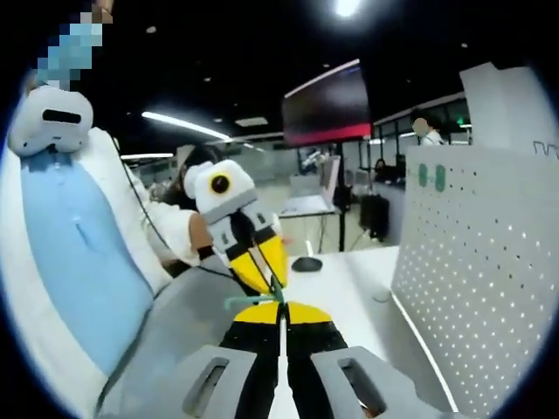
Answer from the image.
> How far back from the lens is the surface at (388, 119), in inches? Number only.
153.4
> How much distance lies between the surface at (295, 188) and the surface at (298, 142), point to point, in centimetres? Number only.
350.3
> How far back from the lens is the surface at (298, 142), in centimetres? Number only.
93.4
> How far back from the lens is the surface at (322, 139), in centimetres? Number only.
78.0
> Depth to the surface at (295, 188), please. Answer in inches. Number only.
173.9
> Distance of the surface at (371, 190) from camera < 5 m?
Yes.
